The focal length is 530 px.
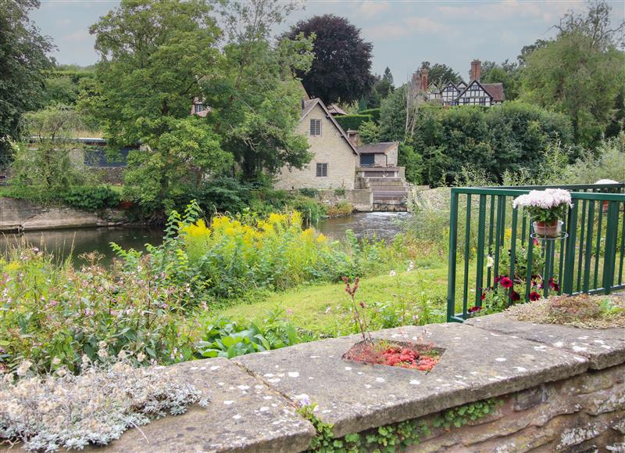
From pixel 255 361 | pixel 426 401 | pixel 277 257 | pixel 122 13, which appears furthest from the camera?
pixel 122 13

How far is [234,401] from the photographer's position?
7.04 feet

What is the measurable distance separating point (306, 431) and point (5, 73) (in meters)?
32.4

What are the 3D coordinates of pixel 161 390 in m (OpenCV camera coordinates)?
(-0.58, 0.63, 2.03)

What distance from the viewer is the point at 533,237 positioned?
4129 millimetres

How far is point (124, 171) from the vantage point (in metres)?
26.9

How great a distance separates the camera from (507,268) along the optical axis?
487 cm

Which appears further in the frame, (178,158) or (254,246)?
(178,158)

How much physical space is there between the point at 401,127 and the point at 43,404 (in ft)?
141

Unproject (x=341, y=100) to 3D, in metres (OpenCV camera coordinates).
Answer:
(2.95, -13.03, 54.88)

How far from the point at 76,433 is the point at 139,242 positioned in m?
21.5

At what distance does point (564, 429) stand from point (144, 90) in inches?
992

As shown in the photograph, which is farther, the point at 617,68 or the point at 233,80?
the point at 617,68

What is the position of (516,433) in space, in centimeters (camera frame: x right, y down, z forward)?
(95, 97, 248)

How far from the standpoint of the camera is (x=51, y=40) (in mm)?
32375

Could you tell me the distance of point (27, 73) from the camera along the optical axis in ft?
96.4

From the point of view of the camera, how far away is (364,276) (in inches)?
353

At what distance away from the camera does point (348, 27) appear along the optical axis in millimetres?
52219

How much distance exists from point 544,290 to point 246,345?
225cm

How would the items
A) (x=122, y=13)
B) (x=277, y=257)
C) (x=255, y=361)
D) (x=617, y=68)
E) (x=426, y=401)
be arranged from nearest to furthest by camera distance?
(x=426, y=401)
(x=255, y=361)
(x=277, y=257)
(x=122, y=13)
(x=617, y=68)

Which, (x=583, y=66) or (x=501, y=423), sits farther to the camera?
(x=583, y=66)

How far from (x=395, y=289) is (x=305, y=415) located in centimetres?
520

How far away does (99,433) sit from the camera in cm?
178
